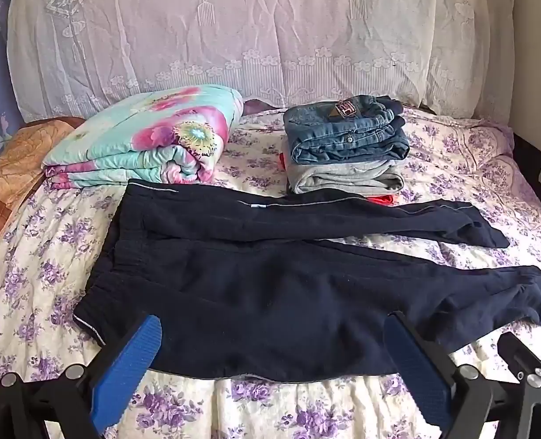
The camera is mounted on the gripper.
Input: whether pixel (242, 242) is farther from the viewer than pixel (362, 127)
Answer yes or no.
Output: no
Input: the depth at pixel (467, 251) in metres? Reply in plain English.
Output: Depth: 0.406 meters.
Input: How far back from the lens is pixel (275, 83) in metres? Reply in plain English.
Output: Its depth is about 0.790 meters.
Input: Distance of pixel (362, 127) relative to pixel (342, 80) in metres? Reply in plain English.
Output: Straight line: 0.396 meters.
Input: From this vantage point, how far off is pixel (236, 138) in metres? Reply in plain English.
Output: Around 0.728 meters.
